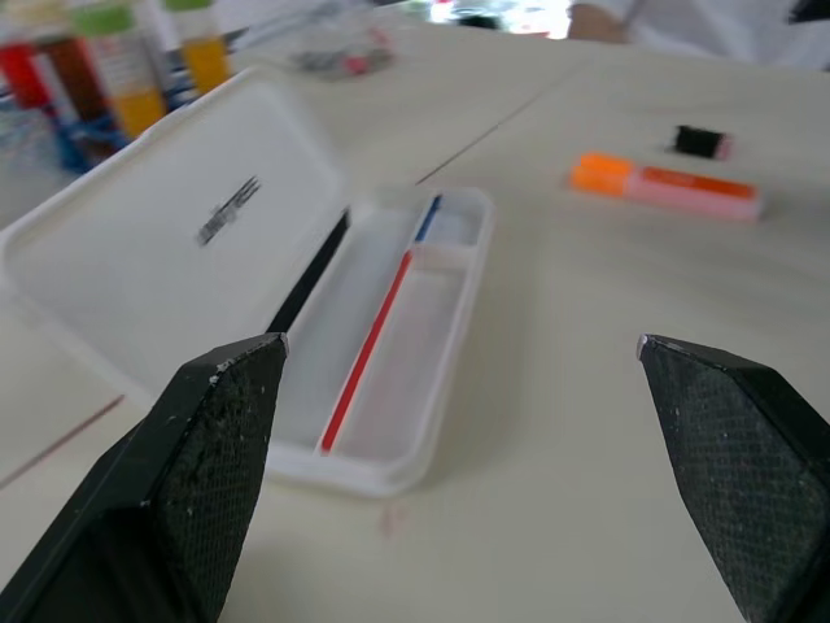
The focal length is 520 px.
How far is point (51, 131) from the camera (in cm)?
38.5
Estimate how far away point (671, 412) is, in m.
0.091
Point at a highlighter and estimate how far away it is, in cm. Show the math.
Location: (603, 174)
Endpoints: (573, 168), (761, 206)
Size in the image = √((761 - 573)² + (206 - 168)²) = 192 px
Real size ≈ 11.3 cm
Distance = focal length · real size / size in the image = 520 · 11.3 / 192 = 30.6 cm
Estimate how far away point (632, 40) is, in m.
0.842
